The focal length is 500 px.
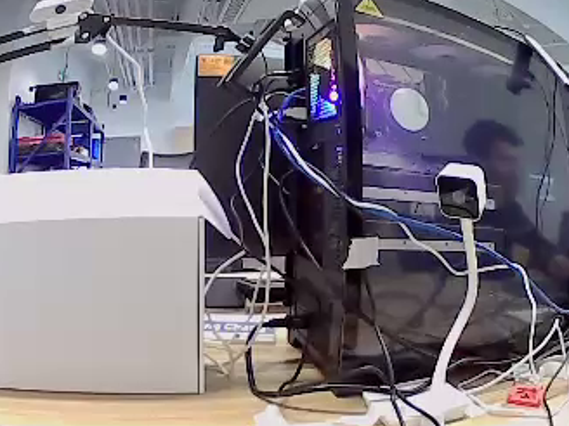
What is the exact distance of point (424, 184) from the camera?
20.37 inches

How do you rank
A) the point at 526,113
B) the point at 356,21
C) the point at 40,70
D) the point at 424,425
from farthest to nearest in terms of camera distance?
the point at 40,70
the point at 526,113
the point at 356,21
the point at 424,425

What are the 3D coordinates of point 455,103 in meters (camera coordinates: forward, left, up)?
(0.524, -0.207, 0.141)

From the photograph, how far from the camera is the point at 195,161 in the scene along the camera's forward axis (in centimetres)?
63.4

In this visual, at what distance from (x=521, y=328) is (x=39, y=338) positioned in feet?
2.00

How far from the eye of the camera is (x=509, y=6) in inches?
131.41

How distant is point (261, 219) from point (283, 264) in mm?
79

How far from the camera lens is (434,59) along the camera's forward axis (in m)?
0.51

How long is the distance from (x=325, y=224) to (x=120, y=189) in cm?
22.5

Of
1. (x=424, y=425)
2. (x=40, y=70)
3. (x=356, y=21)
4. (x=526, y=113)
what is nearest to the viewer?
(x=424, y=425)

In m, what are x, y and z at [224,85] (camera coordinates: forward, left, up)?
(0.550, 0.065, 0.152)

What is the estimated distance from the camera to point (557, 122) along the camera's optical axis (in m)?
0.58

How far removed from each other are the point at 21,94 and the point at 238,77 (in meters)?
5.19

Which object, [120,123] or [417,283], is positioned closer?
[417,283]

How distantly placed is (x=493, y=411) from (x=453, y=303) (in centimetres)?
14.8

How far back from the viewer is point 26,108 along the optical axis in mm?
4434

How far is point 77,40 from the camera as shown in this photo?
475mm

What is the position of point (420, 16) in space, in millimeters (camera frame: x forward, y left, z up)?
(501, -172, 251)

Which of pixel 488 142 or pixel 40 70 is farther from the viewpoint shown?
pixel 40 70

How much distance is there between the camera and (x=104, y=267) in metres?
0.46

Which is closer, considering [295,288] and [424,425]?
[424,425]

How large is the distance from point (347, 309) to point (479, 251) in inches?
7.22

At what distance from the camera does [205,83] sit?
2.388 feet
